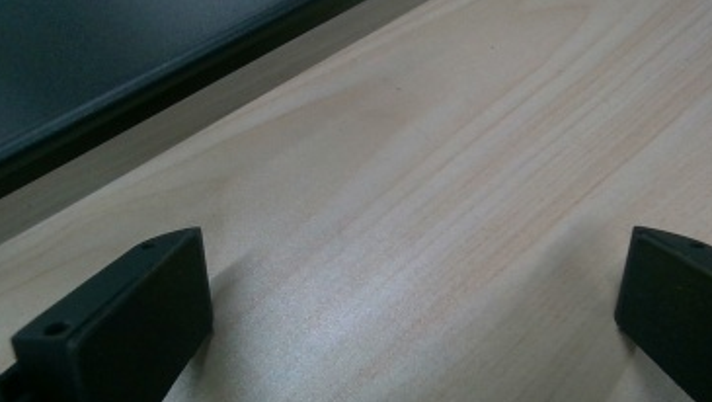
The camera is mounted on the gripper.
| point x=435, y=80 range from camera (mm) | 150 |
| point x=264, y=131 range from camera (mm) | 142 |
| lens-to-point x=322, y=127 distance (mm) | 142 |
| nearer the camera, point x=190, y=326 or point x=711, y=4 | point x=190, y=326 |
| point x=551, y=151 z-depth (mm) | 134 |
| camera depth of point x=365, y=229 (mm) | 125 |
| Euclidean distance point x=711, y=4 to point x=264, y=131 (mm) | 183 |
